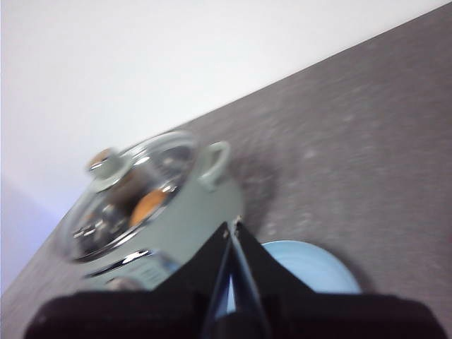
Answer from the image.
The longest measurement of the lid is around 220 millimetres.
